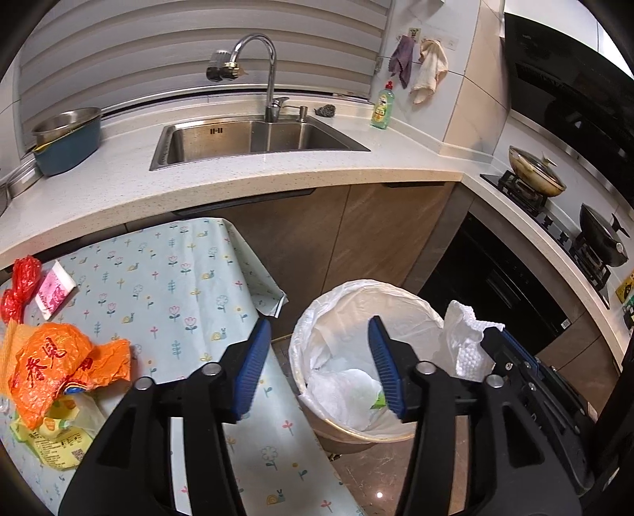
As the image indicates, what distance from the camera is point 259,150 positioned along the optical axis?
2.760 ft

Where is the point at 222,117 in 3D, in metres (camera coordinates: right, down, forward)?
(-0.354, -0.519, 0.750)

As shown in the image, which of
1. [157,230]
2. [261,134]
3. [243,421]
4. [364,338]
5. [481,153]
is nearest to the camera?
[243,421]

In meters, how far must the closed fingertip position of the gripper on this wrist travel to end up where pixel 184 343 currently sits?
0.207

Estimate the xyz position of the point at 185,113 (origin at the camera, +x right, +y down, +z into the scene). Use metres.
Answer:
(-0.485, -0.526, 0.682)

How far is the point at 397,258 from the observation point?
97.1cm

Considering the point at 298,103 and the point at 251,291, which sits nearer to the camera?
the point at 251,291

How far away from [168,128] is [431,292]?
1.278 m

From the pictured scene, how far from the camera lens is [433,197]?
78.4cm

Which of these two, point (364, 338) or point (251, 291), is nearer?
point (364, 338)

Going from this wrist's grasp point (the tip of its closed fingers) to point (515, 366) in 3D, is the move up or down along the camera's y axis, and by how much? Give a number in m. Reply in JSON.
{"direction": "down", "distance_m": 0.036}

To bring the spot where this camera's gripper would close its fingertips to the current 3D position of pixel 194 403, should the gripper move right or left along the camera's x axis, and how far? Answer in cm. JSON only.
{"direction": "left", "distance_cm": 3.8}

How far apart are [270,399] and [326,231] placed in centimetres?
48.2

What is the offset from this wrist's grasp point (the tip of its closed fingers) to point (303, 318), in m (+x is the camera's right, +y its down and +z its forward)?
(-0.019, 0.047, 0.192)

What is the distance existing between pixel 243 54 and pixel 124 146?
561mm

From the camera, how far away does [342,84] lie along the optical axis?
3.082 feet

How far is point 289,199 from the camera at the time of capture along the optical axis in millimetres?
516

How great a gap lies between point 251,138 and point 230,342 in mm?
788

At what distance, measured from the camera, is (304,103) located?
868mm

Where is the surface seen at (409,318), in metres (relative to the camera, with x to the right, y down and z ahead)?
(0.161, 0.106, 0.398)

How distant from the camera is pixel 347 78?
92.2 centimetres

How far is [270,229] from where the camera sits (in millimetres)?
549

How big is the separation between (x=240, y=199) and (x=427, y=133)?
819mm

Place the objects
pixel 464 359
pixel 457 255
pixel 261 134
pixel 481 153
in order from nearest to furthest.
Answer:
1. pixel 464 359
2. pixel 261 134
3. pixel 457 255
4. pixel 481 153

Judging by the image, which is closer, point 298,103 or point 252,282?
point 252,282

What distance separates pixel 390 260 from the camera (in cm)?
94.9

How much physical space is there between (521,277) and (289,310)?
2.775 ft
